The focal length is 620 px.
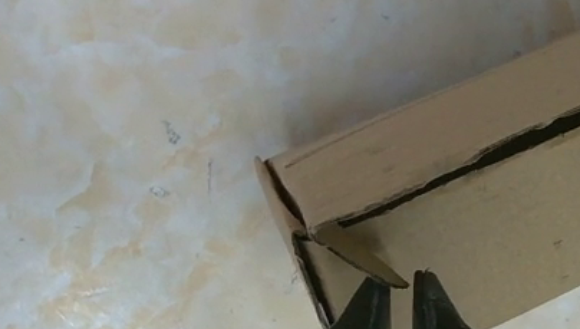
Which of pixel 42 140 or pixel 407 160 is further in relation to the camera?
pixel 42 140

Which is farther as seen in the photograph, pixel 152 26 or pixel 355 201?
pixel 152 26

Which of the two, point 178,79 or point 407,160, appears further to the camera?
point 178,79

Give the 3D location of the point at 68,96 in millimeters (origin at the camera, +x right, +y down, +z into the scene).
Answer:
(-88, -27, 273)

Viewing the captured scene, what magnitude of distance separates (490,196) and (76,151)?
0.183 m

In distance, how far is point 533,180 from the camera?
0.506ft

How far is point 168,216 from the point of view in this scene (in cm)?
27.6

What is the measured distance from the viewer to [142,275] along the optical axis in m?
0.279

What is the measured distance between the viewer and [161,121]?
0.272 m

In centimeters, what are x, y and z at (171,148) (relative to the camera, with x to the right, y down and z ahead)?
(-4.8, -0.6, 27.3)

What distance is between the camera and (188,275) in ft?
0.914

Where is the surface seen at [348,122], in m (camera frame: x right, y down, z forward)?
(0.026, -0.018, 0.270)

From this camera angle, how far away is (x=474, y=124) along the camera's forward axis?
0.472 feet

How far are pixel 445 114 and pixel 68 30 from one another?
0.175m

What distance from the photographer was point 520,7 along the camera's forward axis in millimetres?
262

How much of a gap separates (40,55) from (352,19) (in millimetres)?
126

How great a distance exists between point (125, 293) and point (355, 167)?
16.9 centimetres

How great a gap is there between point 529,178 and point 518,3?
13.6 centimetres

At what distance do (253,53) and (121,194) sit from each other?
8.1cm

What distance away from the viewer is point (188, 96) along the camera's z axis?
0.271 meters

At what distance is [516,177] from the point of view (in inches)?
6.04
